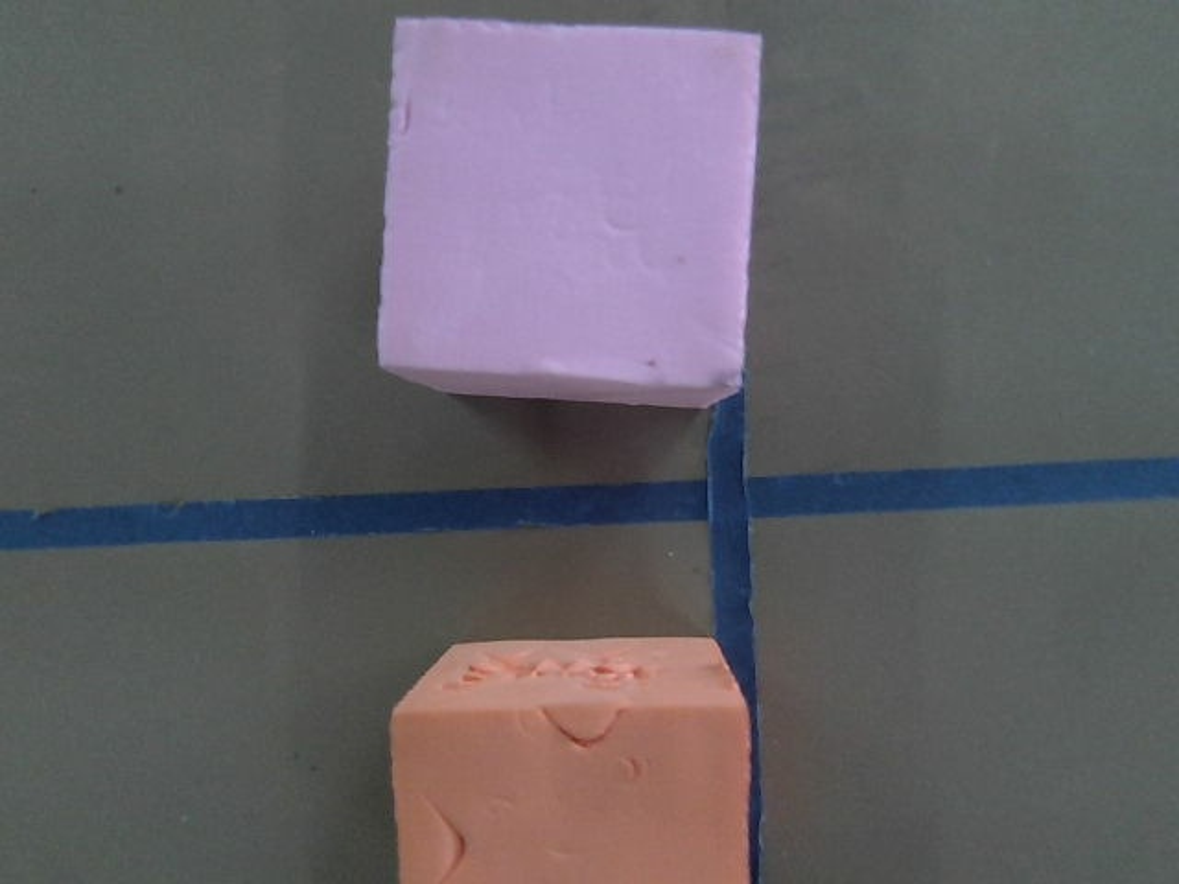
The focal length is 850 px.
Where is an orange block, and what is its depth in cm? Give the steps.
Position in the image: (559, 763)
Opposite edges: (393, 761), (748, 761)
Size in the image = 748 - 393 = 355 px
True size ≈ 6.3 cm
Depth = focal length * true size / size in the image = 850 * 6.3 / 355 = 15.1 cm
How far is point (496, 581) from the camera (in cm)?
20.9
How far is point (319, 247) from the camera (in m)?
0.21
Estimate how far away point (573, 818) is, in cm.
15.2
